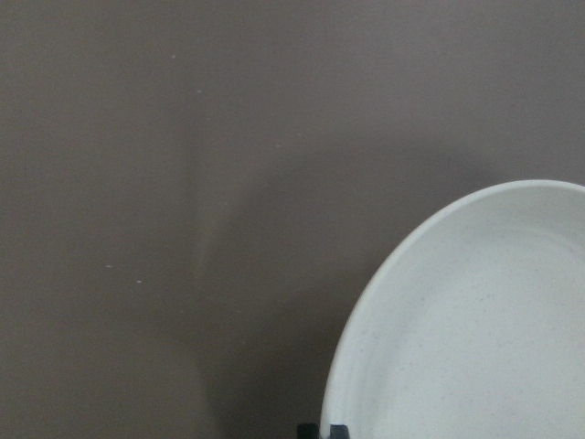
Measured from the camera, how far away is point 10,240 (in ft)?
0.566

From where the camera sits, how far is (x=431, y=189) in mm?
202

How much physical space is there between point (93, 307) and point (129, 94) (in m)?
0.091

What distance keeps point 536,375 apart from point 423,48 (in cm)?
16.3

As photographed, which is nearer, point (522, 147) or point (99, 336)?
point (99, 336)

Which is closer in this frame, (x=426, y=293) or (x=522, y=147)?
(x=426, y=293)

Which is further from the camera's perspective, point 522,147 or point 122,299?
point 522,147

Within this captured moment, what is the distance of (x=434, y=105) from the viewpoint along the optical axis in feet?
0.666

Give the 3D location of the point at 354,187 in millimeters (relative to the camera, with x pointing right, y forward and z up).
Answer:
(28, 196, 16)

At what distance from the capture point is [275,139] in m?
0.191

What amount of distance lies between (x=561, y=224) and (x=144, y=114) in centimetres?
19.2

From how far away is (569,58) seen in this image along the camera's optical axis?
21.5cm

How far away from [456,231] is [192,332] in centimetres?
12.1

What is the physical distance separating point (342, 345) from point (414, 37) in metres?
0.146

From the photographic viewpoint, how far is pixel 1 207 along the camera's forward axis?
0.172 meters

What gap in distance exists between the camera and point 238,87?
0.619ft

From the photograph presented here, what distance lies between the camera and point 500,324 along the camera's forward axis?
195mm

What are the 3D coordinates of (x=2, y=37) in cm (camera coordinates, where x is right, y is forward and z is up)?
(-12.0, 17.4, 7.6)

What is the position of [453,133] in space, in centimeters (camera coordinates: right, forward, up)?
(7.7, 20.4, 4.2)

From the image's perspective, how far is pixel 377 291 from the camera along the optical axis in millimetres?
171

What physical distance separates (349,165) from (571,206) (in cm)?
9.9
